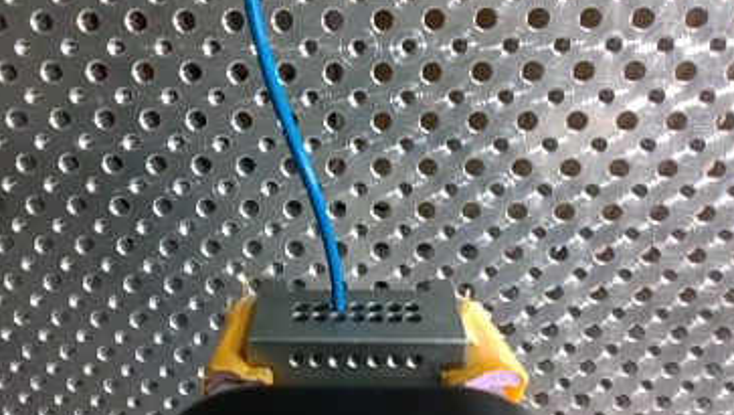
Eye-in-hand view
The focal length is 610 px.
depth of the point at 470,81
(in mm) No need to be exact. Answer in JSON. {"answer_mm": 254}
what is distance between the point at 470,81 and the grey connector near 356,328
(in mm) No need to be exact. Answer in JSON. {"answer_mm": 163}
Looking at this photo, what's the depth of the grey connector near 356,328? (in mm) No need to be exact. Answer in JSON. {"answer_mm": 116}
What's the distance to the point at 615,148 from the camera position? (in mm) No need to be exact. Answer in JSON. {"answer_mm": 262}
From where this photo was taken, how far away is the point at 536,294? (in mm) No need to be exact. Answer in JSON. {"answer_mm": 287}
Give an estimate of the distance between the point at 144,349 and the point at 615,148. (in mm) No need to be exact. Answer in JSON. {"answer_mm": 245}
please estimate depth for the point at 544,49
(in mm) No need to be exact. Answer in JSON. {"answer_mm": 249}
